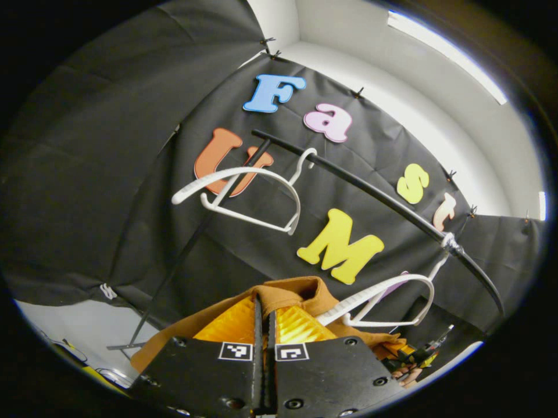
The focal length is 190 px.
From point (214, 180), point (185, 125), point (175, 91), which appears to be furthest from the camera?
point (185, 125)

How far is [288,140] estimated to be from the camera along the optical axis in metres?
0.744

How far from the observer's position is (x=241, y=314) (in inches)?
3.87

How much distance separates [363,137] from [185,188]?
0.851 m

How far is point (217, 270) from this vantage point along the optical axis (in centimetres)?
69.9

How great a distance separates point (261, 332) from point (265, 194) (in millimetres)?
661

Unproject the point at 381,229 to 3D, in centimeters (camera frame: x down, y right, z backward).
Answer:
(10.1, 45.6, -73.0)

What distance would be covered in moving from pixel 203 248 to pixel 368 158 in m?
0.844

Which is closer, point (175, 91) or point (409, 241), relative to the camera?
point (175, 91)

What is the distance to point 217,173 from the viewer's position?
0.611 feet

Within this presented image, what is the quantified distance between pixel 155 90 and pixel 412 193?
1.263 meters

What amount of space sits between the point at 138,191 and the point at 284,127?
76.1cm

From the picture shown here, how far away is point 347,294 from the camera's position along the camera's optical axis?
720mm

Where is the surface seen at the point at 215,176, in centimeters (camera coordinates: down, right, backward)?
(-3.9, -6.5, -18.1)

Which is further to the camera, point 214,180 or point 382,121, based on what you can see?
point 382,121

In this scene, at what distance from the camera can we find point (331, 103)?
75.6cm

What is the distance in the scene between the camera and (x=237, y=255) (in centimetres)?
70.1

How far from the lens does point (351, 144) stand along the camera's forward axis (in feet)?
2.455

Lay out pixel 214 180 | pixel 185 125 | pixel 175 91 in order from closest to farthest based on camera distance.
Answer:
1. pixel 214 180
2. pixel 175 91
3. pixel 185 125

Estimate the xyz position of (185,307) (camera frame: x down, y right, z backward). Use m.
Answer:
(0.569, -0.464, -0.724)

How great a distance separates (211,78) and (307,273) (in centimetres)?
109.3

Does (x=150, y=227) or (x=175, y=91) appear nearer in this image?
(x=175, y=91)

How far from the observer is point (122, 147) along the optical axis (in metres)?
0.512
